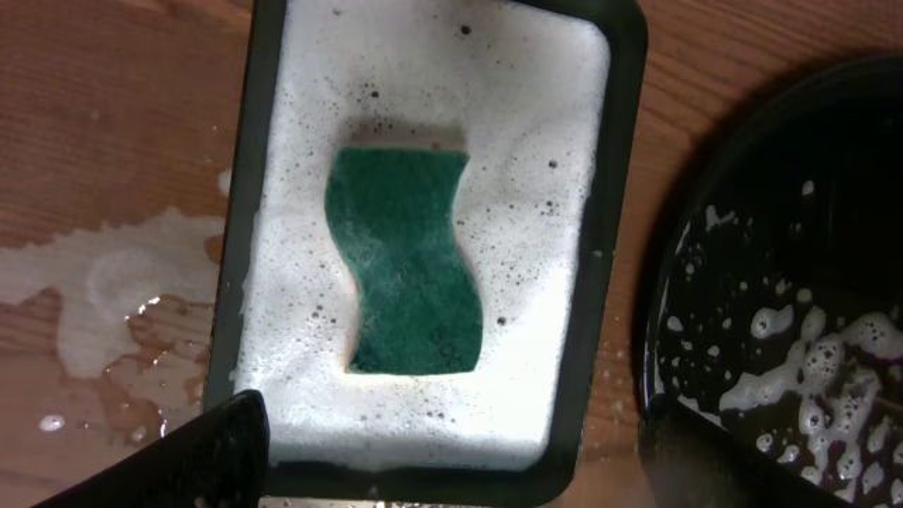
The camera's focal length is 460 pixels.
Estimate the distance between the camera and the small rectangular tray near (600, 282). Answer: Its depth is about 258 millimeters.
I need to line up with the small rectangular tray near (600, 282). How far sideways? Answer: 83 millimeters right.
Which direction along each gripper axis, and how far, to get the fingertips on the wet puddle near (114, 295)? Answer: You'd move 174 millimeters left, 50 millimeters down and 129 millimeters forward.
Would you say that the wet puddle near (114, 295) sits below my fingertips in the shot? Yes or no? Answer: No.
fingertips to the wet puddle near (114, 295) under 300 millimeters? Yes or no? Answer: Yes
